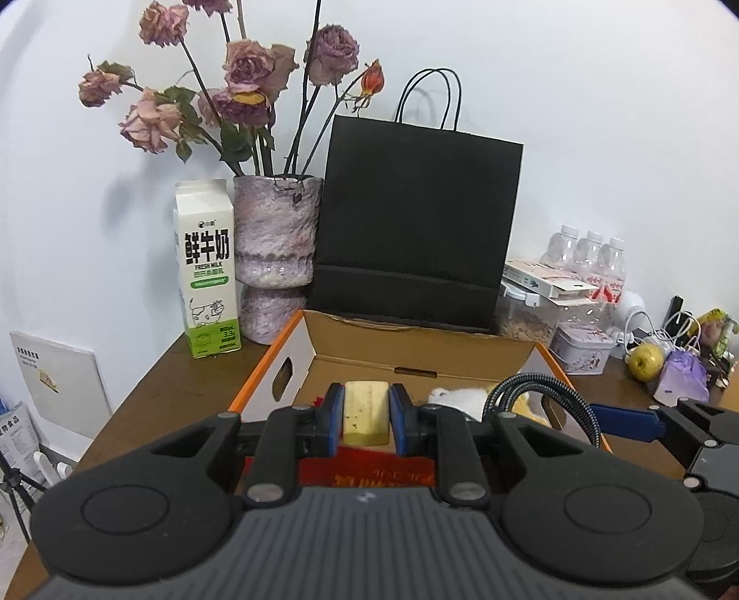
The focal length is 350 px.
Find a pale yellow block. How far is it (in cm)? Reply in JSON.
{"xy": [364, 413], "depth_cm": 12.9}
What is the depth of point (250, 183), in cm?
39.1
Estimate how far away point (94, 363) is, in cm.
63.0
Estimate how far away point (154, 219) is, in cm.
52.4
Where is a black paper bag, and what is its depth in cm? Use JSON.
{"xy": [415, 231], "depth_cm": 43.5}
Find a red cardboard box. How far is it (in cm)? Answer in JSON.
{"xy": [418, 343], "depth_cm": 44.5}
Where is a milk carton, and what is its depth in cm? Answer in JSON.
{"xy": [208, 277], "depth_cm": 40.1}
